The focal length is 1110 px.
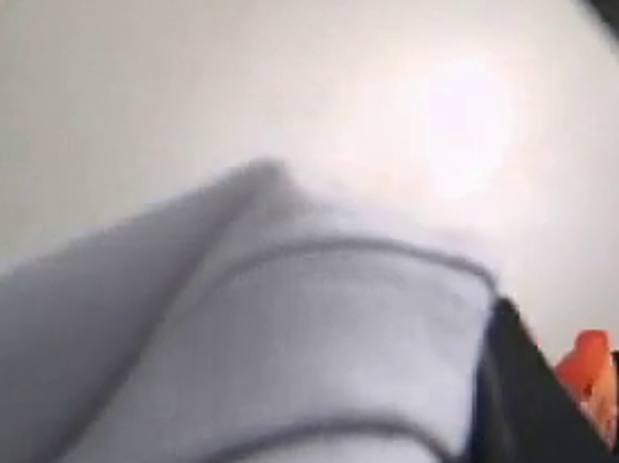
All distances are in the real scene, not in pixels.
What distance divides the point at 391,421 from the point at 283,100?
621 millimetres

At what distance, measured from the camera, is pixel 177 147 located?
0.637 meters

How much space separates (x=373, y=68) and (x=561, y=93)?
0.207 meters

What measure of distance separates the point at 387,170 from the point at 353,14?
0.133m

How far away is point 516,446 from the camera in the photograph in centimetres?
8.7

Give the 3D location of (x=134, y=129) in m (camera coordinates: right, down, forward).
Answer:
(-0.096, -0.057, 0.626)

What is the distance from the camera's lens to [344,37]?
0.771m

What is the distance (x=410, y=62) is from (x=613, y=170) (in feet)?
0.678

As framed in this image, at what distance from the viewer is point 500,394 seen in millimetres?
94

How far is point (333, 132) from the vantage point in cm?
71.7

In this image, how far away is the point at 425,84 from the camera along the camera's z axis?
0.797 meters

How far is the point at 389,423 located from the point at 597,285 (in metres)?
0.733

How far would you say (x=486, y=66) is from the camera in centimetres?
85.4

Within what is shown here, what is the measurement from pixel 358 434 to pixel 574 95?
85.7 centimetres

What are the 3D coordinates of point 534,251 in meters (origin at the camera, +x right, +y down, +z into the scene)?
(0.156, 0.015, 0.772)

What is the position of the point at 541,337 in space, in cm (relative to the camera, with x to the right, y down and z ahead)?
(15.1, 6.9, 73.1)

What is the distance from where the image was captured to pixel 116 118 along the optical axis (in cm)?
62.3

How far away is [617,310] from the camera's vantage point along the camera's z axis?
794 mm
